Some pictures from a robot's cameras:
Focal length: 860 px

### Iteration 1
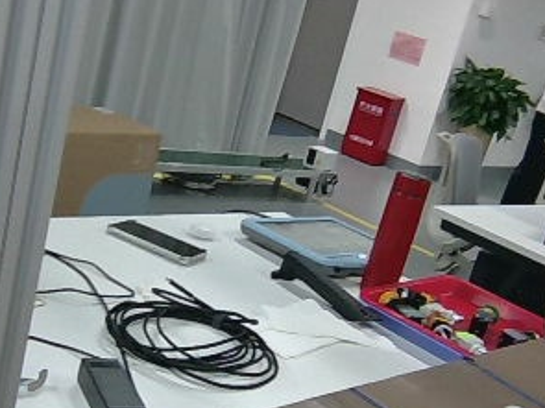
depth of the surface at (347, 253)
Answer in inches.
Estimated at 62.0 inches.
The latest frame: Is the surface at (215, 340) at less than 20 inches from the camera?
no

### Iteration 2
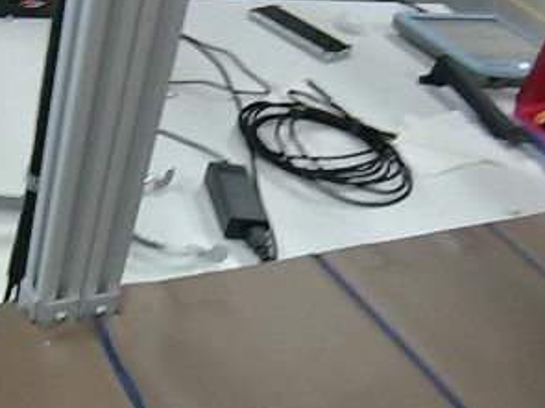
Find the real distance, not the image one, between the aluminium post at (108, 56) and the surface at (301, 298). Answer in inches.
Just about 12.1 inches.
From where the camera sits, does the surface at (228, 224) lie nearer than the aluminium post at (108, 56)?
no
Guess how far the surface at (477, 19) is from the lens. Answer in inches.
Roughly 63.9 inches from the viewpoint.
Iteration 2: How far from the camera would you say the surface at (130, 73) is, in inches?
Roughly 19.5 inches from the viewpoint.
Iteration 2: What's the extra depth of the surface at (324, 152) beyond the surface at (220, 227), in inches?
The surface at (324, 152) sits 7.9 inches further back.
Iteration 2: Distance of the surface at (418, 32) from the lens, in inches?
Approximately 58.4 inches.
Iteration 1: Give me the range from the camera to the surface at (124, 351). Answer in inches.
Approximately 41.1 inches.
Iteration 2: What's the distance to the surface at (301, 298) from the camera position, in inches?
That's 28.1 inches.
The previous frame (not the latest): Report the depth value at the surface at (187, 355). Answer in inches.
The surface at (187, 355) sits about 41.7 inches away.
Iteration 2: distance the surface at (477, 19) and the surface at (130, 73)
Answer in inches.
roughly 48.9 inches
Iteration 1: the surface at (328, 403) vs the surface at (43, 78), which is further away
The farther one is the surface at (328, 403).
